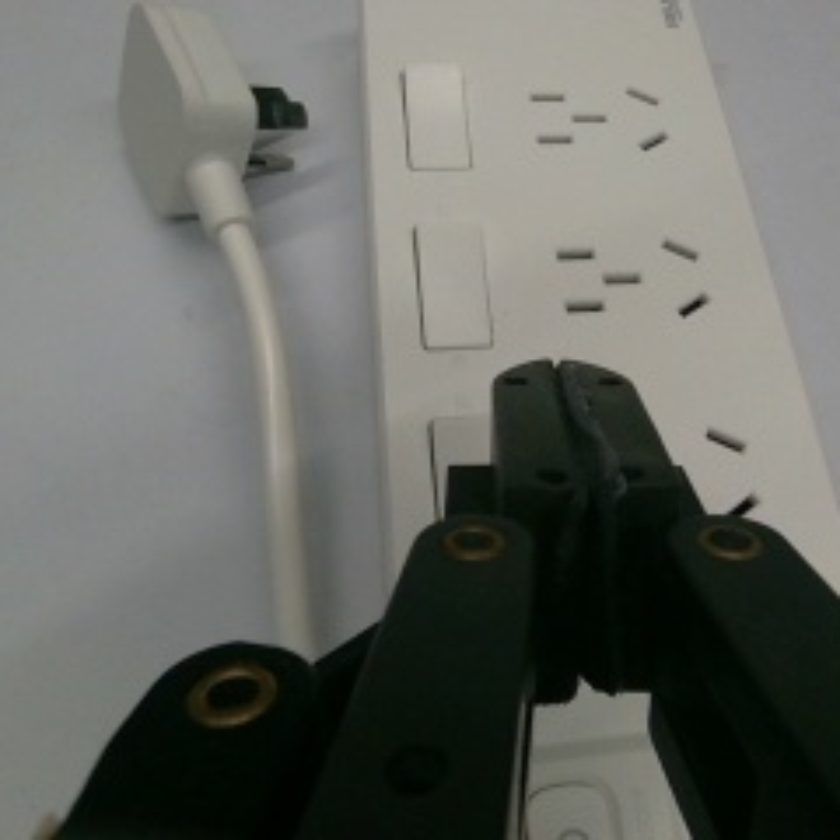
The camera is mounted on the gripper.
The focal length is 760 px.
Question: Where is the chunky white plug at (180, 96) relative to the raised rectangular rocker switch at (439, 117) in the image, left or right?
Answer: left

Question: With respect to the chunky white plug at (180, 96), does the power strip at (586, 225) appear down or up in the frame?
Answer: down

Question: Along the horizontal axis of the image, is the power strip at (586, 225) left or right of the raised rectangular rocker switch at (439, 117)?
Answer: right

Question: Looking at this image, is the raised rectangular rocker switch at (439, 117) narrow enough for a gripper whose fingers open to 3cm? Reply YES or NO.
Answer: YES

